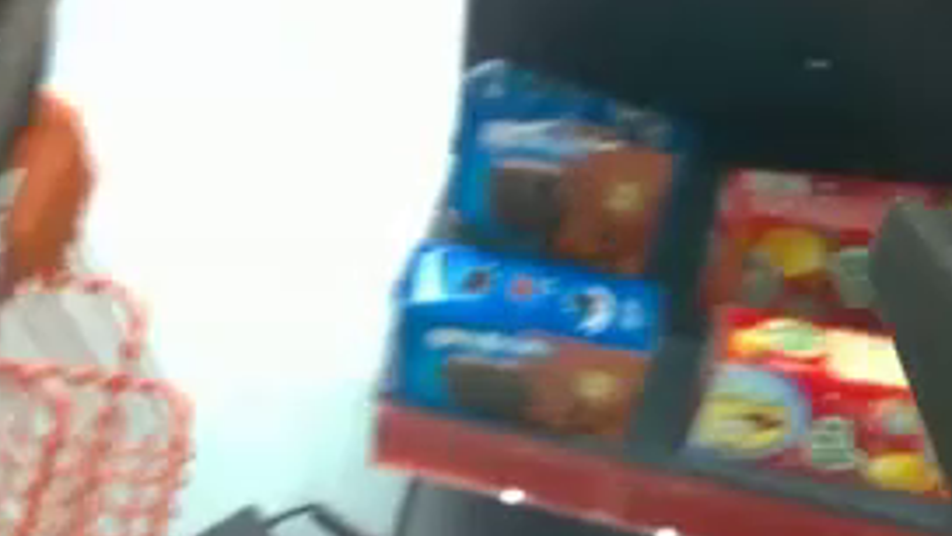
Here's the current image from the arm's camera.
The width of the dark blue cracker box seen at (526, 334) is 12.6cm.
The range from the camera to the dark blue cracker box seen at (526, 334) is 57.3cm.
